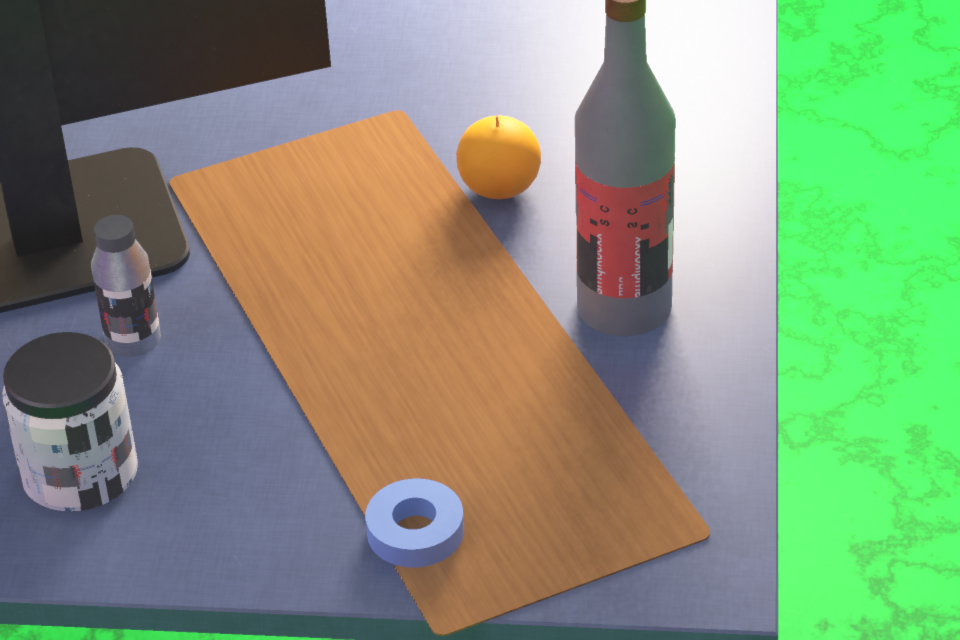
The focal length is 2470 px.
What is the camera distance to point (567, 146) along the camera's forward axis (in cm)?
213.5

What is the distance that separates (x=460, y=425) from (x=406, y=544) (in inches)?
5.74

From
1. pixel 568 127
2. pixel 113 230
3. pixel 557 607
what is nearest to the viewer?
pixel 557 607

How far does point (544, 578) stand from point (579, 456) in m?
0.125

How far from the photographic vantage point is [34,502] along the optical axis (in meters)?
1.837

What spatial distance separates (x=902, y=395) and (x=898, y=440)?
74 millimetres

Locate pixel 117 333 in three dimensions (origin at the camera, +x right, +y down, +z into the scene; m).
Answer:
(-0.284, 0.011, 1.938)

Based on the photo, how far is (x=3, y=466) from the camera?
1.867 metres

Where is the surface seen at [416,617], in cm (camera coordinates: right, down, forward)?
(-4.5, 20.9, 174.0)

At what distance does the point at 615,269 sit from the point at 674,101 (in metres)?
0.319

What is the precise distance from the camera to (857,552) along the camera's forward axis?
264.5 centimetres

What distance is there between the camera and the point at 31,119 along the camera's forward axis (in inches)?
76.88

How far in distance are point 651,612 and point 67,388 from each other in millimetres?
444

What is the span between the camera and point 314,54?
2031 mm

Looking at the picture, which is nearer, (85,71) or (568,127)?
(85,71)

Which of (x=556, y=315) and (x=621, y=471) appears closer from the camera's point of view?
(x=621, y=471)

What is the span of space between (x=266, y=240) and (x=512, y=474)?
0.344 meters

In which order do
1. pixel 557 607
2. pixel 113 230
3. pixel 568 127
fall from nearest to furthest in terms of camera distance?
pixel 557 607 < pixel 113 230 < pixel 568 127

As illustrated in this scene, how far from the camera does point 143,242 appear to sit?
2043 millimetres

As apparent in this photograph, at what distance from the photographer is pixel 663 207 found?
187.9cm

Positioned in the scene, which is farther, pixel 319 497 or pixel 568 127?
pixel 568 127

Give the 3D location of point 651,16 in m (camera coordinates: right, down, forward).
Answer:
(0.158, -0.279, 2.275)

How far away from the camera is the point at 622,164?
183.6cm
